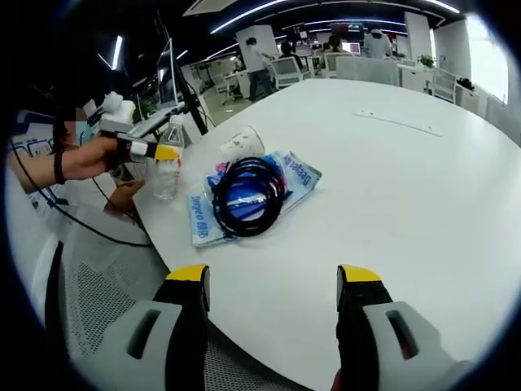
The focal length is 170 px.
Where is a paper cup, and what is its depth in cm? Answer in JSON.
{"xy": [245, 144], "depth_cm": 32.8}
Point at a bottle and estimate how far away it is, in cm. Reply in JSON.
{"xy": [167, 169], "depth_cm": 29.6}
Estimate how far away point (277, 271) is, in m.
0.18
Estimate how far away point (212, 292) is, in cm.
18.1
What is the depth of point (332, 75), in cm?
195.3
